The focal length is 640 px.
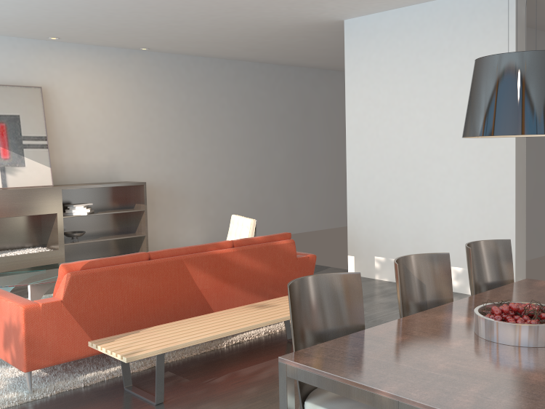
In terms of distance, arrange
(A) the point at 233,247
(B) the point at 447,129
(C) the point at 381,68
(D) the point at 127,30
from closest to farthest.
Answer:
1. (A) the point at 233,247
2. (B) the point at 447,129
3. (C) the point at 381,68
4. (D) the point at 127,30

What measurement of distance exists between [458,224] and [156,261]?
3.57m

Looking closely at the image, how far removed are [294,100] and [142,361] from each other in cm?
804

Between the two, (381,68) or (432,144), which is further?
(381,68)

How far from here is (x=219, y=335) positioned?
170 inches

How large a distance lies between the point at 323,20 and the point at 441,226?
9.49 ft

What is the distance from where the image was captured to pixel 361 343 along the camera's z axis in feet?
9.26

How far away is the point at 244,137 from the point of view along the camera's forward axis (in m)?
11.3

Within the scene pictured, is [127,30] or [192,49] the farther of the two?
[192,49]

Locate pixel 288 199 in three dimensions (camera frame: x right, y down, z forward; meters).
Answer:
(0.31, -0.10, 12.11)

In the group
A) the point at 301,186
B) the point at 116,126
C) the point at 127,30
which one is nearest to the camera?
the point at 127,30

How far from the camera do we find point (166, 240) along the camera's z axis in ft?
34.1

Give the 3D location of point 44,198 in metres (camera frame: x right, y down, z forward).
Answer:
(-2.91, -0.08, 8.36)

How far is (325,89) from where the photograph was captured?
12625 mm

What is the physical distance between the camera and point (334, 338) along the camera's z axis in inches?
121

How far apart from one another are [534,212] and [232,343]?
17.7ft

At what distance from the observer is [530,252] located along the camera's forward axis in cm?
876

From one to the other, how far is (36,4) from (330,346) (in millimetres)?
5555

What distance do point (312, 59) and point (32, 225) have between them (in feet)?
17.9

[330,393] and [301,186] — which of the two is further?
[301,186]

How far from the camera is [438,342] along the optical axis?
2795 millimetres

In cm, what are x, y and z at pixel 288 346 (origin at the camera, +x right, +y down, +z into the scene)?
(13, 114, 517)

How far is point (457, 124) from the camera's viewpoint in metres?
6.75
